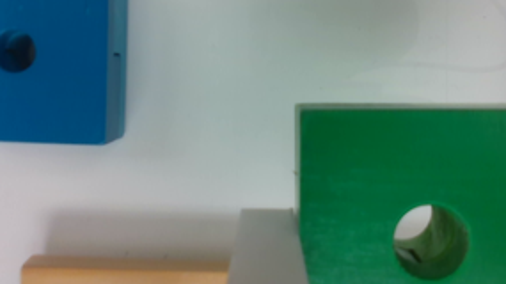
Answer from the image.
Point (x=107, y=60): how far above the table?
2.8 cm.
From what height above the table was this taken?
23.6 cm.
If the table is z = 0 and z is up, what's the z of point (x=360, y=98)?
0.0 cm.
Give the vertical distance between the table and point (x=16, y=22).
2.8 cm.
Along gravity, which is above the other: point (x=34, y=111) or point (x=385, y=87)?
Point (x=34, y=111).
